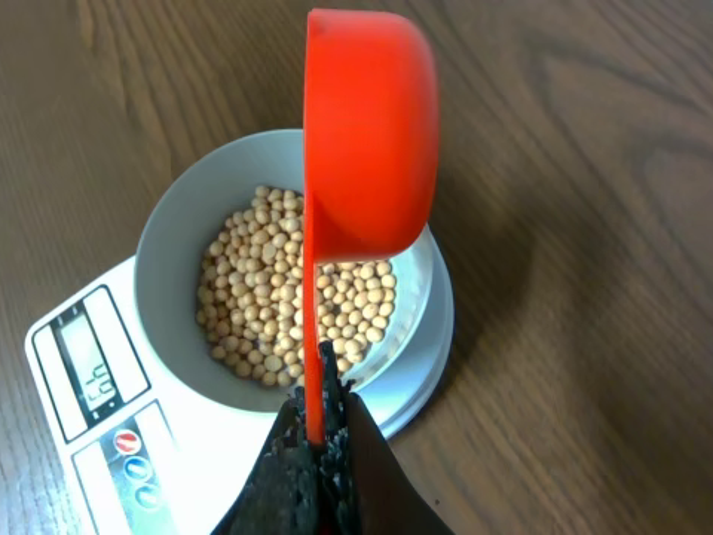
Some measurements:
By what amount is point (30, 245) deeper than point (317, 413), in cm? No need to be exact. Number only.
21
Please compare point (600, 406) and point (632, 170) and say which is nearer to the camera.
point (600, 406)
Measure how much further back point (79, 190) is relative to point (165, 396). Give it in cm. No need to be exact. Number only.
7
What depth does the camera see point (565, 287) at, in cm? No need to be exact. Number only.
26
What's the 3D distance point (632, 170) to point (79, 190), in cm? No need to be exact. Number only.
34
